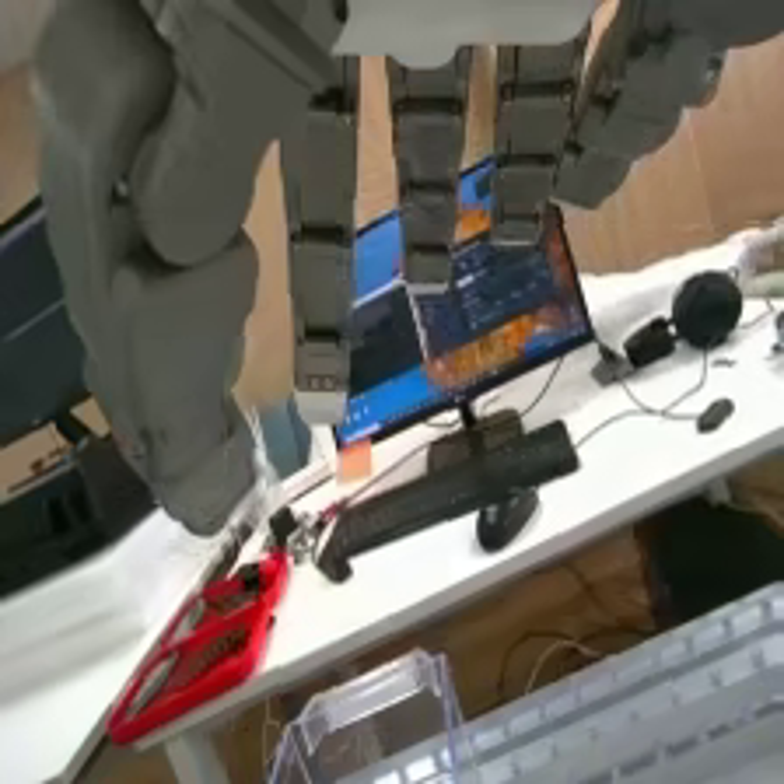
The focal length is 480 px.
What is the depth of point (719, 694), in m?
0.271
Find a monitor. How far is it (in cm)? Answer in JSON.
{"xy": [505, 313], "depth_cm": 94.7}
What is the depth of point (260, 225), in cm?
269.7
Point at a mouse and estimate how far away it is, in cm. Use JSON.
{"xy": [498, 526], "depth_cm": 63.2}
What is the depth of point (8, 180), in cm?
286.3
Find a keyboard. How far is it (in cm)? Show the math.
Pixel: (484, 477)
Endpoints: (315, 558), (568, 439)
Span in the image = √((568 - 315)² + (558 - 439)²) = 280 px
Real span ≈ 44.6 cm
Distance = focal length × real span / span in the image = 480 × 44.6 / 280 = 76.5 cm
